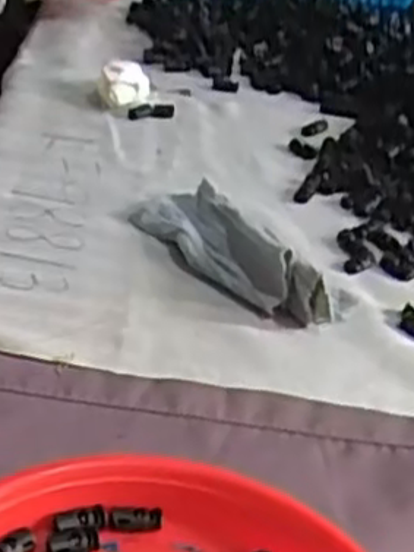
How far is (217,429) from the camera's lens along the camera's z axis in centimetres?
53.4

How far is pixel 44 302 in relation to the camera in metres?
0.620

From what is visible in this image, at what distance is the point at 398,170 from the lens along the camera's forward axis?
0.819 metres

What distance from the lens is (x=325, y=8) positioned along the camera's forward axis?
1.103m

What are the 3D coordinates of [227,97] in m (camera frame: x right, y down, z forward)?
(0.019, -0.179, 0.964)

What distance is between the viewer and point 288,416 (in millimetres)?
550

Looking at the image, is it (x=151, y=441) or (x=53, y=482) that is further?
(x=151, y=441)

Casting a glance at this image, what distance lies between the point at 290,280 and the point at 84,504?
0.807 feet

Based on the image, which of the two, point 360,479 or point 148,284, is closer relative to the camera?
point 360,479

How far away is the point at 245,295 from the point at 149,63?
1.476ft

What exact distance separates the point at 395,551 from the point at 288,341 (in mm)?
180

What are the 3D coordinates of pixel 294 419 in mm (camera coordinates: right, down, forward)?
(53, 87, 549)

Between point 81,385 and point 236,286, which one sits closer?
point 81,385

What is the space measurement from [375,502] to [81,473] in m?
0.172

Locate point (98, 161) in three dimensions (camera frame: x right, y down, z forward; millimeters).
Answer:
(-93, -96, 786)

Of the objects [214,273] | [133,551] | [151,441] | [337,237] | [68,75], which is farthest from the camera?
[68,75]

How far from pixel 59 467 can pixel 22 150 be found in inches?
15.63

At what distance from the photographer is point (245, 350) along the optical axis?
0.606 meters

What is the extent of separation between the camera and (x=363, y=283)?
69.6cm

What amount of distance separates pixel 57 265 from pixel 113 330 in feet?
0.283

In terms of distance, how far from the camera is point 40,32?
1.043m

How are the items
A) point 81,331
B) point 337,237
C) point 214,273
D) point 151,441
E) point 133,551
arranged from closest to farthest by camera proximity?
point 133,551, point 151,441, point 81,331, point 214,273, point 337,237

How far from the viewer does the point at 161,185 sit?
0.781 meters
